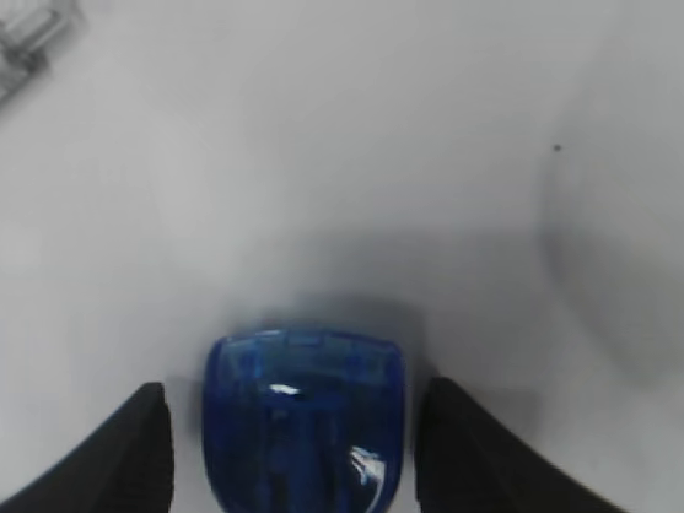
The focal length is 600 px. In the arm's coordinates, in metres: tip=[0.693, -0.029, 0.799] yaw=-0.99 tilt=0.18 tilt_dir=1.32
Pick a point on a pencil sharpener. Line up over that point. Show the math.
Pencil sharpener: pixel (305, 443)
Going straight down, the gripper lands at: (291, 397)
Offset right in the image ≈ 0.004 m
Offset up in the image ≈ -0.001 m
Image right, in the arm's axes = (cos(yaw), sin(yaw)) = (cos(-0.99), sin(-0.99)) = (0.549, -0.836)
Image up, in the arm's axes = (-sin(yaw), cos(yaw)) = (0.836, 0.549)
Move = offset right × image right + offset up × image up = 0.004 × (0.549, -0.836) + (-0.001) × (0.836, 0.549) = (0.001, -0.004) m
Goal = tip + move = (0.693, -0.029) + (0.001, -0.004) = (0.694, -0.033) m
Length of the move = √(0.001² + (-0.004)²) = 0.004 m
Lined up already (within 0.02 m)? 0.004 < 0.02, so yes
